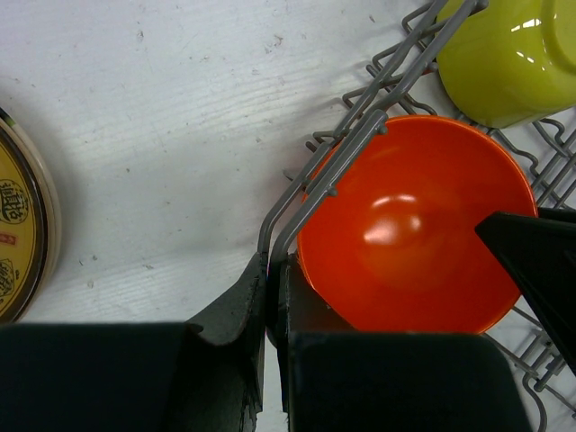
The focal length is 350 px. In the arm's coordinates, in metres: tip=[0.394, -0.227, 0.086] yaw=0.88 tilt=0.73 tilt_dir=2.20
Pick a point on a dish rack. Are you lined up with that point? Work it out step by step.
Dish rack: at (392, 92)
Spot straight below the gripper: (252, 240)
Error right in the picture ≈ 0.041 m
Error up in the picture ≈ 0.073 m
Picture right, in the arm's axes = (cos(yaw), sin(yaw)) = (cos(0.88), sin(0.88)) = (0.637, 0.771)
Picture up, in the arm's axes = (-sin(yaw), cos(yaw)) = (-0.771, 0.637)
Move = error right * picture right + error up * picture up = 0.041 * (0.637, 0.771) + 0.073 * (-0.771, 0.637) = (-0.030, 0.078) m
Target = tip + move = (0.394, -0.227) + (-0.030, 0.078) = (0.364, -0.149) m
Length of the move = sqrt((-0.030)^2 + 0.078^2) = 0.084 m
Lined up (within 0.02 m)? 0.084 >= 0.02, so no
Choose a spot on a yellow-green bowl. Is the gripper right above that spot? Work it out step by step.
Yellow-green bowl: at (507, 65)
Spot straight below the gripper: (252, 240)
Error right in the picture ≈ 0.127 m
Error up in the picture ≈ 0.100 m
Picture right, in the arm's axes = (cos(yaw), sin(yaw)) = (cos(0.88), sin(0.88)) = (0.637, 0.771)
Picture up, in the arm's axes = (-sin(yaw), cos(yaw)) = (-0.771, 0.637)
Move = error right * picture right + error up * picture up = 0.127 * (0.637, 0.771) + 0.100 * (-0.771, 0.637) = (0.004, 0.162) m
Target = tip + move = (0.394, -0.227) + (0.004, 0.162) = (0.398, -0.065) m
Length of the move = sqrt(0.004^2 + 0.162^2) = 0.162 m
Lined up (within 0.02 m)? 0.162 >= 0.02, so no
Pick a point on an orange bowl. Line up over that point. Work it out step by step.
Orange bowl: at (392, 252)
Spot straight below the gripper: (252, 240)
Error right in the picture ≈ 0.072 m
Error up in the picture ≈ 0.000 m
Picture right, in the arm's axes = (cos(yaw), sin(yaw)) = (cos(0.88), sin(0.88)) = (0.637, 0.771)
Picture up, in the arm's axes = (-sin(yaw), cos(yaw)) = (-0.771, 0.637)
Move = error right * picture right + error up * picture up = 0.072 * (0.637, 0.771) + 0.000 * (-0.771, 0.637) = (0.046, 0.056) m
Target = tip + move = (0.394, -0.227) + (0.046, 0.056) = (0.440, -0.171) m
Length of the move = sqrt(0.046^2 + 0.056^2) = 0.072 m
Already lined up (within 0.02 m)? 0.072 >= 0.02, so no
